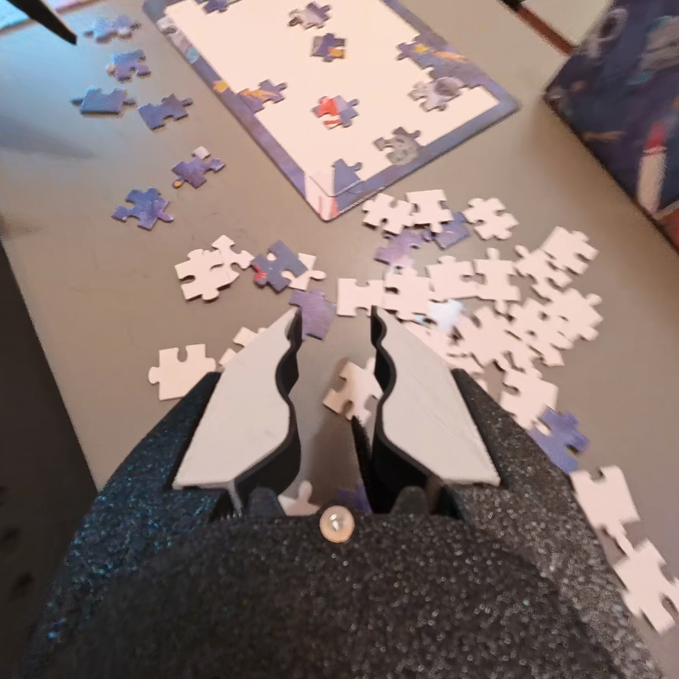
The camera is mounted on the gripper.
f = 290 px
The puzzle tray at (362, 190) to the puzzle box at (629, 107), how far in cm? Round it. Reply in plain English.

The distance is about 21cm.

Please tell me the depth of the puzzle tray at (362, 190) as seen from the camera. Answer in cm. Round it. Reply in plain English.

It's about 23cm away.

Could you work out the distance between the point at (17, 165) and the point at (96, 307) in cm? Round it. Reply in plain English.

Straight line: 14cm.

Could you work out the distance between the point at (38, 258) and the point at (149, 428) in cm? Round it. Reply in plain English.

It comes to 15cm.

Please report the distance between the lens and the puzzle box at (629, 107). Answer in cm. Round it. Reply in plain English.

I'd say 21cm.

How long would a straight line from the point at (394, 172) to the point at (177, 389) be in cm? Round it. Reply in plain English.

It comes to 23cm.

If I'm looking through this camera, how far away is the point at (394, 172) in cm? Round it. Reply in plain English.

23cm.

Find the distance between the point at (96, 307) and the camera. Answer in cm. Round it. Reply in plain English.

That's 19cm.

